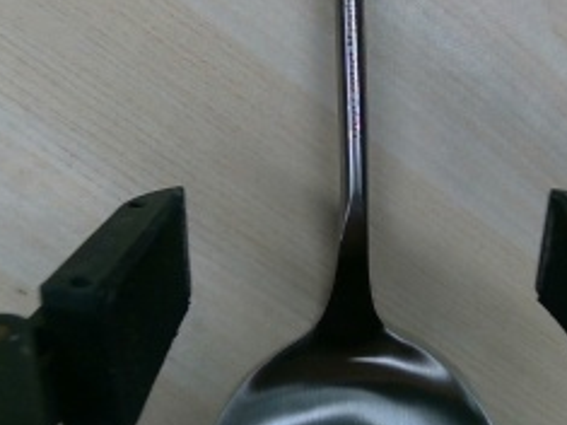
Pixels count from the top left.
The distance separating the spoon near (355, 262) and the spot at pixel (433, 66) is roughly 6.0 centimeters.
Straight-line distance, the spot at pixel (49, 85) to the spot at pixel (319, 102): 7.0 centimeters.
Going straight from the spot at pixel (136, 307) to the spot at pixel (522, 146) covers 11.3 centimeters.
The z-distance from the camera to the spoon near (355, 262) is 11.9 centimeters.
